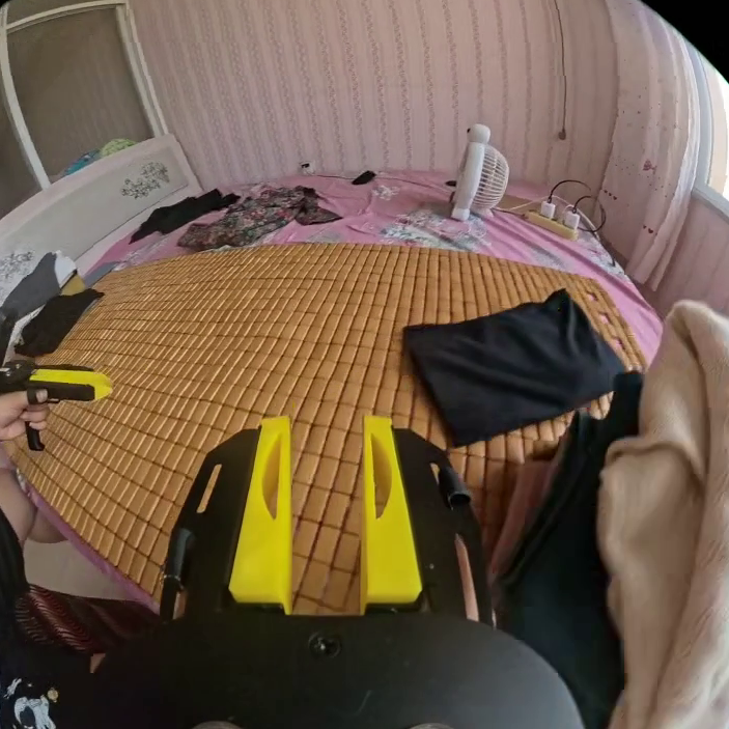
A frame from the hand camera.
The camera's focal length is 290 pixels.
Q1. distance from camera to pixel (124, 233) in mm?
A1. 1160 millimeters

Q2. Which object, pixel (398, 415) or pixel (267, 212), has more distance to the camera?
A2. pixel (267, 212)

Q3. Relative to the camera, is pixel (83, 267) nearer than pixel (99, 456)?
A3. no

